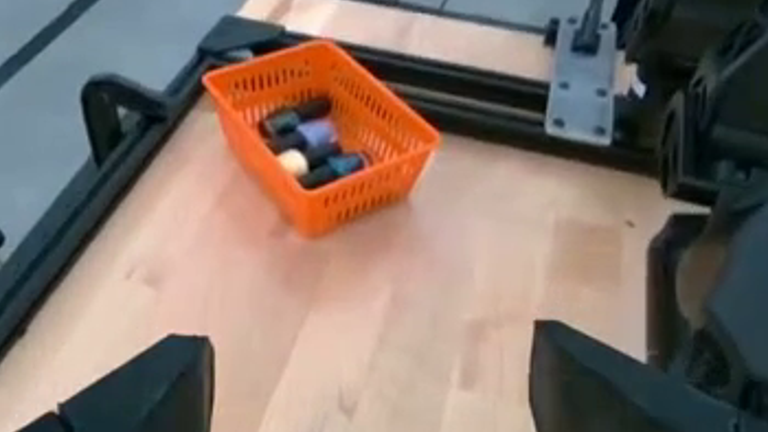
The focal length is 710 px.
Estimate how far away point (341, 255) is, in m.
0.477
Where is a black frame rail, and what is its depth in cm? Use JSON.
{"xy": [481, 104], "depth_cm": 58.3}
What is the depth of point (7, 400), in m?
0.395
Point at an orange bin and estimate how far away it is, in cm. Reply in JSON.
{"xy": [310, 71], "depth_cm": 56.9}
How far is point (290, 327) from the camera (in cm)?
43.5
